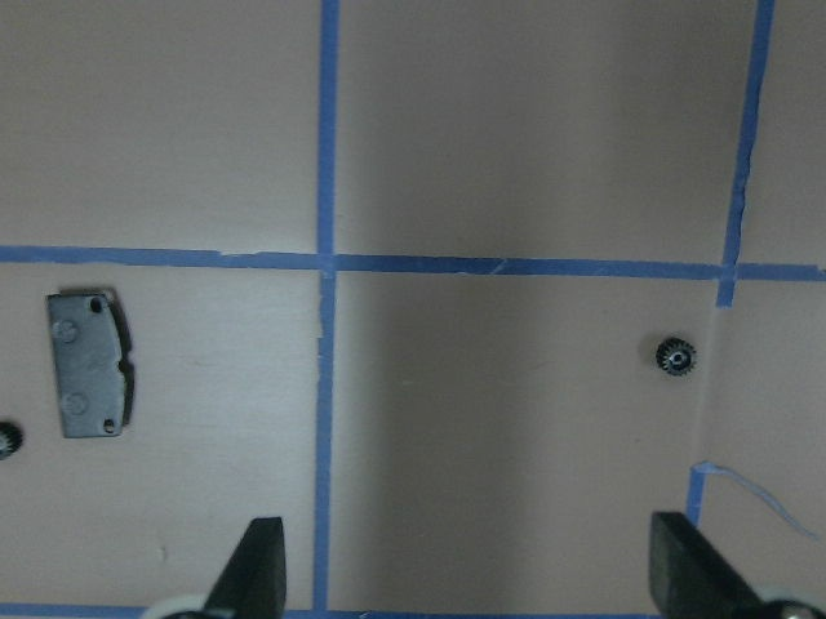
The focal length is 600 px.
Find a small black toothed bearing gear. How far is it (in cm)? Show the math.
Location: (675, 353)
Edge pixels: (656, 357), (696, 357)
Size in the image = 696 - 656 = 40 px
Real size ~ 2.3 cm
Distance from the camera = focal length * real size / size in the image = 600 * 2.3 / 40 = 34.5 cm
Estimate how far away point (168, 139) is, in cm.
34.4
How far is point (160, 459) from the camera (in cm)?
38.2
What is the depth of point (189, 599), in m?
0.401
